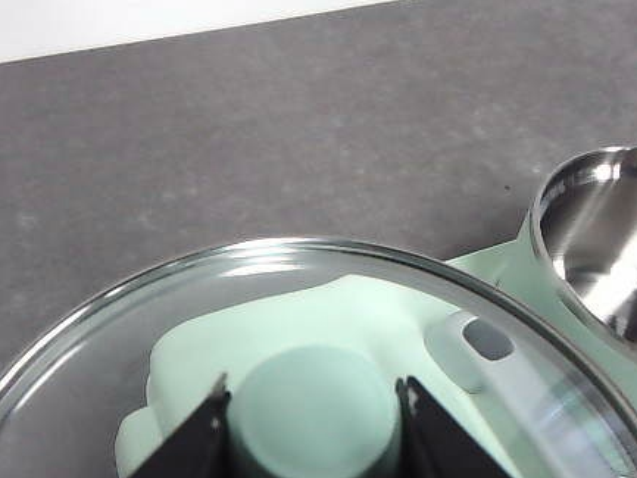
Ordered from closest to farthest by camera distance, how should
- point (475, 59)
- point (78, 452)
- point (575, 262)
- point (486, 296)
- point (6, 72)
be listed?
point (78, 452)
point (486, 296)
point (575, 262)
point (6, 72)
point (475, 59)

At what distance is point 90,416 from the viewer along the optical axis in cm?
16.6

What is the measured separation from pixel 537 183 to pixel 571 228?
0.567 ft

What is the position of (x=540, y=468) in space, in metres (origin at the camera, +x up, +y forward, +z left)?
(-0.057, 0.165, -0.055)

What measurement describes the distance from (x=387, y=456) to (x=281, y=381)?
0.021m

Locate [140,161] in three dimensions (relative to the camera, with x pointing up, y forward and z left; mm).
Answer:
(62, 535, 142)

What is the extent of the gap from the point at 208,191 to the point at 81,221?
0.313ft

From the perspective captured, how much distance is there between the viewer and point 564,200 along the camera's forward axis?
1.221 feet

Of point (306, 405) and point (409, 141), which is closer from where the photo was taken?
point (306, 405)

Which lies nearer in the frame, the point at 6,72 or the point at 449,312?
the point at 449,312

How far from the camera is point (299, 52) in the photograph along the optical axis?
0.653m

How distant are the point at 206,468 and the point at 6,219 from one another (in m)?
0.445

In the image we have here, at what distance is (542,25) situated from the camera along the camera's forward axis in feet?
2.372

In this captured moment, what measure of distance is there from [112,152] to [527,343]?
433 mm

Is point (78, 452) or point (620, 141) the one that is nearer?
point (78, 452)

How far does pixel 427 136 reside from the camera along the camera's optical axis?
1.920 feet

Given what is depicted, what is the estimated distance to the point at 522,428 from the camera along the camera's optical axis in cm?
16.9

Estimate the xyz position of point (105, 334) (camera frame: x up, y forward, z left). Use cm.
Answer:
(-2.5, 17.3, 5.5)

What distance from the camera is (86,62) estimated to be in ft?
2.012

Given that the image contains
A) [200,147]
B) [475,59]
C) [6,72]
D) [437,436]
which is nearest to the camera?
[437,436]

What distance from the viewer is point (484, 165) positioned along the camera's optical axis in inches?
22.34

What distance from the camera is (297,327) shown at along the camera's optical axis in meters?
0.184

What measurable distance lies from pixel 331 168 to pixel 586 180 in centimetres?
22.1
